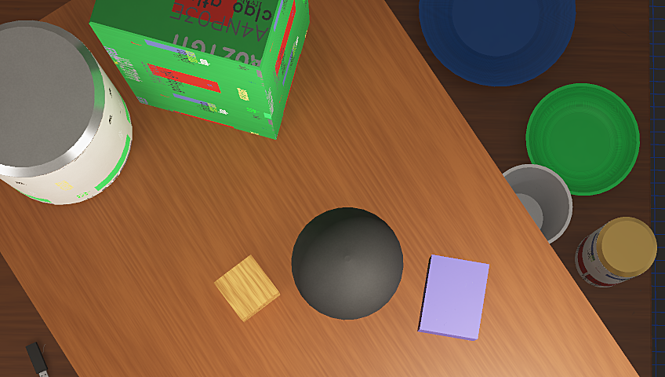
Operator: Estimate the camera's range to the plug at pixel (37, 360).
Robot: 1.50 m.
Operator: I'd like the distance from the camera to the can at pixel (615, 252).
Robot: 1.39 m.
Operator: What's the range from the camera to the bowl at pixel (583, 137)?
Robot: 1.53 m.
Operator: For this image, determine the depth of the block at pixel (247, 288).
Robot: 0.81 m.
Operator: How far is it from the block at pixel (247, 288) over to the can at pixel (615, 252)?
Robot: 0.65 m.
